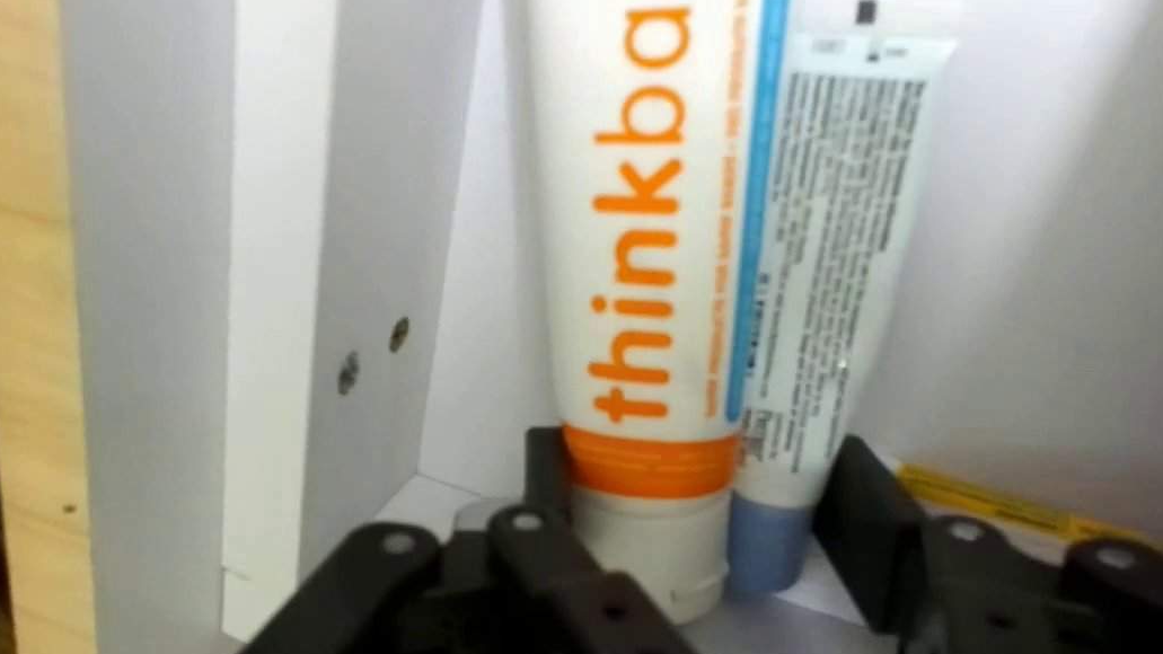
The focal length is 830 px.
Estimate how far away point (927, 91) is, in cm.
13.0
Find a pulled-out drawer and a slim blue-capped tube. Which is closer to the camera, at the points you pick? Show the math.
Pulled-out drawer: at (153, 315), depth ≈ 11.8 cm
Slim blue-capped tube: at (829, 247), depth ≈ 14.3 cm
Depths: 11.8 < 14.3
Closer to the camera: pulled-out drawer
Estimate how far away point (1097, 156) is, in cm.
13.6
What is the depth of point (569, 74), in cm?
13.2
